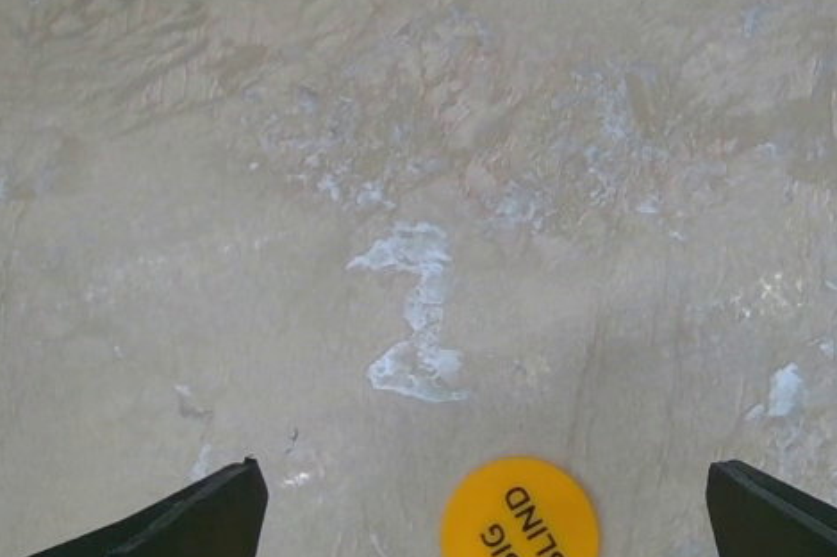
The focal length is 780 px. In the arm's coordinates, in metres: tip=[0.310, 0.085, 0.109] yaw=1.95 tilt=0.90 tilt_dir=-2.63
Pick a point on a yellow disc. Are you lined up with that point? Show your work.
Yellow disc: pixel (518, 520)
Where the gripper would land if it went straight down: (537, 449)
Offset right in the picture ≈ -0.007 m
Offset up in the picture ≈ -0.022 m
Picture right, in the arm's axes = (cos(yaw), sin(yaw)) = (cos(1.95), sin(1.95)) = (-0.370, 0.929)
Picture up, in the arm's axes = (-sin(yaw), cos(yaw)) = (-0.929, -0.370)
Move = offset right × picture right + offset up × picture up = -0.007 × (-0.370, 0.929) + (-0.022) × (-0.929, -0.370) = (0.023, 0.002) m
New position = tip + move = (0.310, 0.085) + (0.023, 0.002) = (0.333, 0.087) m
Distance to move = √(0.023² + 0.002²) = 0.023 m
Lined up (within 0.02 m)? 0.023 ≥ 0.02, so no
